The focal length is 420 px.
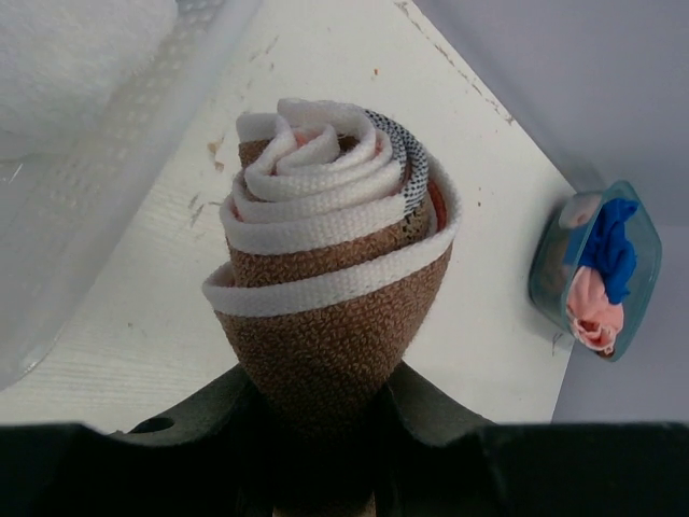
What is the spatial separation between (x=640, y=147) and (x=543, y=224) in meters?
0.166

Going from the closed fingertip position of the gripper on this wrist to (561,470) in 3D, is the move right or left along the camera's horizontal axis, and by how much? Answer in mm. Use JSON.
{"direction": "right", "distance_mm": 24}

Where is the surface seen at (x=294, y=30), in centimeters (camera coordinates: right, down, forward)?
(-4.7, -19.0, 34.2)

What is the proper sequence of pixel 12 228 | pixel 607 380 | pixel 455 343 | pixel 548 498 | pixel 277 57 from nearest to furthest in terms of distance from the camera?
pixel 548 498 < pixel 12 228 < pixel 277 57 < pixel 455 343 < pixel 607 380

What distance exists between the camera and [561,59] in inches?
17.67

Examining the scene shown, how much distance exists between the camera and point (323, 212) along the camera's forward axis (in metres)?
0.083

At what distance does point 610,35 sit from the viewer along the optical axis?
398 mm

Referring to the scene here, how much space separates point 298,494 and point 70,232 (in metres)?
0.155

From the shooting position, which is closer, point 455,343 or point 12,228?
point 12,228

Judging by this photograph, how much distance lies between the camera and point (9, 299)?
18.0 centimetres

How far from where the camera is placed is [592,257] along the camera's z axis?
2.140 feet

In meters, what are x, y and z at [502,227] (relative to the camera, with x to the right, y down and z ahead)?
(0.213, -0.048, 0.592)

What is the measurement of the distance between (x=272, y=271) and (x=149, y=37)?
162 mm

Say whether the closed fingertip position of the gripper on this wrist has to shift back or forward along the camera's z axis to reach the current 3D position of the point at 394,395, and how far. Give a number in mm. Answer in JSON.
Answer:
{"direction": "back", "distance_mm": 62}

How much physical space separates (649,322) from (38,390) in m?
0.952

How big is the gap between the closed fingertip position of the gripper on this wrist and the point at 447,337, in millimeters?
428

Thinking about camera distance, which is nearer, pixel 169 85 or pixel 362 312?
pixel 362 312

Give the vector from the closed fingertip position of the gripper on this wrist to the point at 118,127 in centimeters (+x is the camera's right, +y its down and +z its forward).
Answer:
(-9.9, -8.6, 4.4)

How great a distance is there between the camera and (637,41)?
39.5cm

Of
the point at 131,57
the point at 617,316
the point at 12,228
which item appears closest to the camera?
the point at 131,57

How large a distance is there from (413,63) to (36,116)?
1.183 ft

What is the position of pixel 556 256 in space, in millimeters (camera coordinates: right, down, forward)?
(307, -8, 626)

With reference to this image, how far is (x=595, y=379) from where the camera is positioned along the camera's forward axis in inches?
33.19

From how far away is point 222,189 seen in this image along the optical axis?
0.324 m

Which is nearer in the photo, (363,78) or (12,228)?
(12,228)

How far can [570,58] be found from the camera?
445 mm

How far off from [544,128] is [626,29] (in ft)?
0.688
